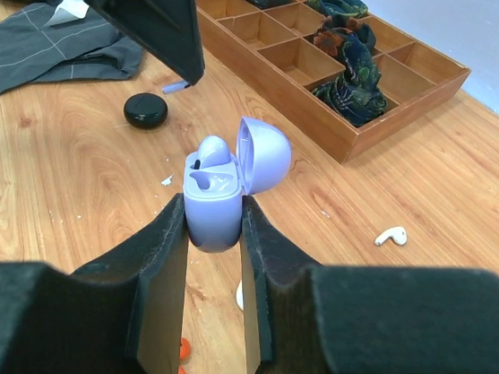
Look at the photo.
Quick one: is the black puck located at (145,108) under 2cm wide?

Nope

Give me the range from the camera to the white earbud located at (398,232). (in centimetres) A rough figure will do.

About 33cm

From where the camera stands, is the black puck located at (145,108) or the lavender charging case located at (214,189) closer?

The lavender charging case

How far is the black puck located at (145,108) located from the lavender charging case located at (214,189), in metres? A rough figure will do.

About 0.29m

